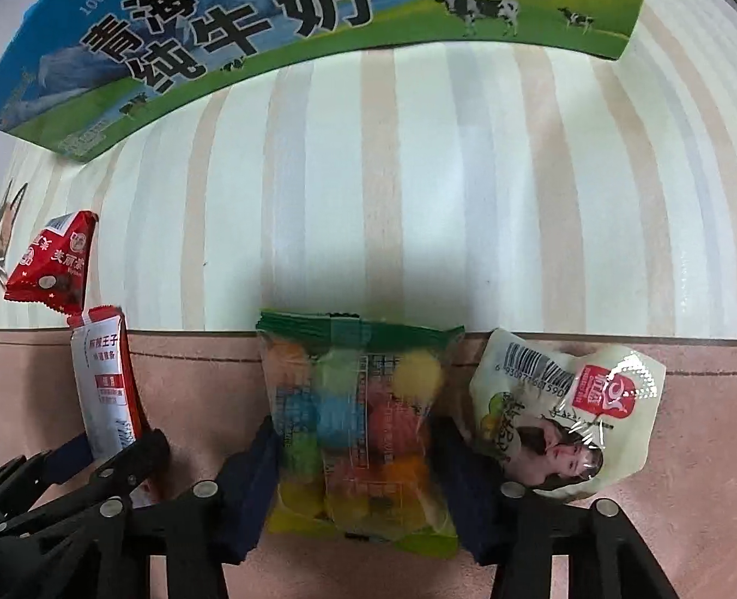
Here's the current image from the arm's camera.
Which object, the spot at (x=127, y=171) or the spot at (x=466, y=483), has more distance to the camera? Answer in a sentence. In terms of distance to the camera, between the spot at (x=127, y=171) and the spot at (x=466, y=483) the larger belongs to the spot at (x=127, y=171).
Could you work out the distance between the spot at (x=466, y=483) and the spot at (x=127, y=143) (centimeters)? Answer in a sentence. The spot at (x=466, y=483) and the spot at (x=127, y=143) are 23.7 centimeters apart.
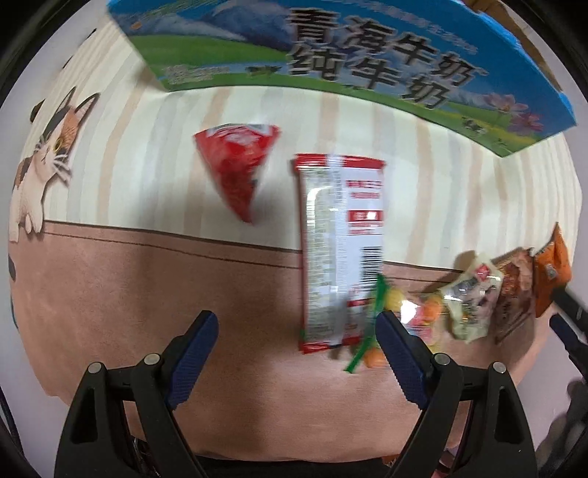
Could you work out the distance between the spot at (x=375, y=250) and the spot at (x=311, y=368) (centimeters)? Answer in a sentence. The spot at (x=375, y=250) and the spot at (x=311, y=368) are 10.1 centimeters apart.
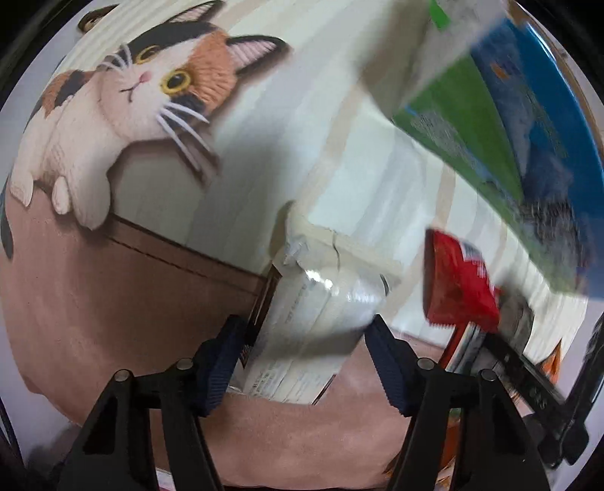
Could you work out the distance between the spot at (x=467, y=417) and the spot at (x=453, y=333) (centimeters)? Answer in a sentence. The spot at (x=467, y=417) and the spot at (x=453, y=333) are 9.7 centimeters apart.
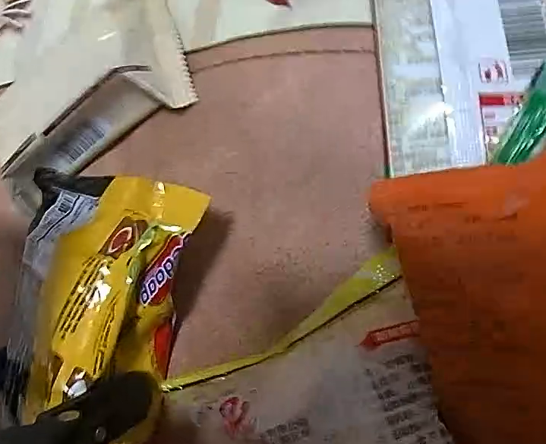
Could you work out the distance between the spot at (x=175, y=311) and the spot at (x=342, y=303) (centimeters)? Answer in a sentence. The spot at (x=175, y=311) and the spot at (x=342, y=303) are 6.4 centimeters apart.
